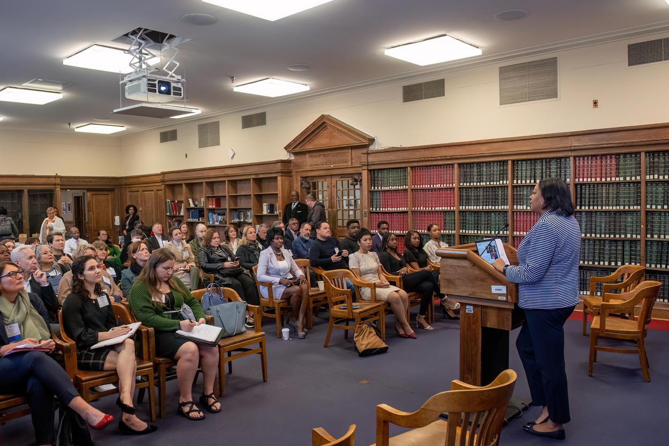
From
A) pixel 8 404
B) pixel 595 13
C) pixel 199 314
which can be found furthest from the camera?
pixel 595 13

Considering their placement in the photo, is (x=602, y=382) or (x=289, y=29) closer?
(x=602, y=382)

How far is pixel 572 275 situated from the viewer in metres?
3.21

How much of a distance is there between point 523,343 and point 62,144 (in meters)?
13.6

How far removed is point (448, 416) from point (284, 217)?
810cm

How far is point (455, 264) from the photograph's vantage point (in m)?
3.59

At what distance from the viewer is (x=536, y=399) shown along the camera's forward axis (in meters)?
3.57

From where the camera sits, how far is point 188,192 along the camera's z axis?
12.5 meters

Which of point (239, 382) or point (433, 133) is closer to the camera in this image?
point (239, 382)

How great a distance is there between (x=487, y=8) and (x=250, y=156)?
6555 millimetres

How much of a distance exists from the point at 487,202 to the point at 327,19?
3.61 metres

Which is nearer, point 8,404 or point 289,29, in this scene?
point 8,404

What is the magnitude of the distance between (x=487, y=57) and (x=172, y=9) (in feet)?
14.8

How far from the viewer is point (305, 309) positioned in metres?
6.06

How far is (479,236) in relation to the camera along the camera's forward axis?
7.86 meters

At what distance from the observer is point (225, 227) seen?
11660mm

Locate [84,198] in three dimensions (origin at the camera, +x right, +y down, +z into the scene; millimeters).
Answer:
(-6845, -666, 13974)

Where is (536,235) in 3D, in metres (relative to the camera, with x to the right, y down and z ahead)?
(1.24, 0.07, 3.21)

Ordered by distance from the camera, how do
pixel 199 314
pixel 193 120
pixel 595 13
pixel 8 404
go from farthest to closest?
1. pixel 193 120
2. pixel 595 13
3. pixel 199 314
4. pixel 8 404

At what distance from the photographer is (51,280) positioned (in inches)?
187

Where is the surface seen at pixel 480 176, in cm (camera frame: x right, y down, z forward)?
(217, -70, 777)

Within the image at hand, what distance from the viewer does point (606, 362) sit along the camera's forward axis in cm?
489

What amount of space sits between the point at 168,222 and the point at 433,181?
24.8ft
